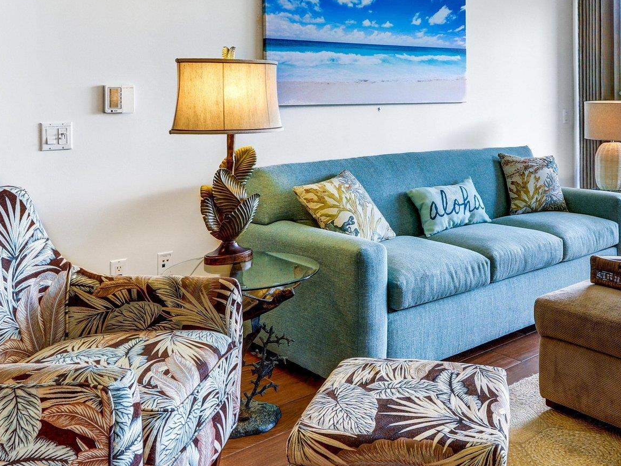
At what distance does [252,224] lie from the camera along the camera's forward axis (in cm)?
345

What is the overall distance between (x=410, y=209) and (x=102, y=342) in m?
2.04

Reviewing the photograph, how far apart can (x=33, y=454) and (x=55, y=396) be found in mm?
122

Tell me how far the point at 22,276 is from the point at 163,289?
1.25 feet

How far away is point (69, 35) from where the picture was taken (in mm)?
3156

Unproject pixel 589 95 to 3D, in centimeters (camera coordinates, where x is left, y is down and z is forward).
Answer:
(-208, -104, 528)

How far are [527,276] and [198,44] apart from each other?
6.15 feet

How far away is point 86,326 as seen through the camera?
230cm

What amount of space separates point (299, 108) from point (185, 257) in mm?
948

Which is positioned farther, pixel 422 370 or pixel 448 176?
pixel 448 176

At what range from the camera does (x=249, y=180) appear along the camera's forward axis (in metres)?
3.48

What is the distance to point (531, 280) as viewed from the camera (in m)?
3.47

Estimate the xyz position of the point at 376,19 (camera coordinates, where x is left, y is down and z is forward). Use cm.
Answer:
(-37, -116, 405)

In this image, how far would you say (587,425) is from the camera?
2431mm

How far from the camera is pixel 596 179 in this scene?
4.79 meters

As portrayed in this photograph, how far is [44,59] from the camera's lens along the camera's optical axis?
3.10m

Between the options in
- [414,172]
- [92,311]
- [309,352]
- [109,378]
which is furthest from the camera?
[414,172]

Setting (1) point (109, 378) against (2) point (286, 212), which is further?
(2) point (286, 212)

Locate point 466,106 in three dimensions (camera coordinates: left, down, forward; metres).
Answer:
(-1.00, -0.81, 4.62)

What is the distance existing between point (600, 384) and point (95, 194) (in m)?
2.18

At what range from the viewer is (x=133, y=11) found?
3310 millimetres

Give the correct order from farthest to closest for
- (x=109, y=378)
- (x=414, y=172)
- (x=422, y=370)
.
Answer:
(x=414, y=172), (x=422, y=370), (x=109, y=378)

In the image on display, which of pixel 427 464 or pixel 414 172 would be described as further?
pixel 414 172
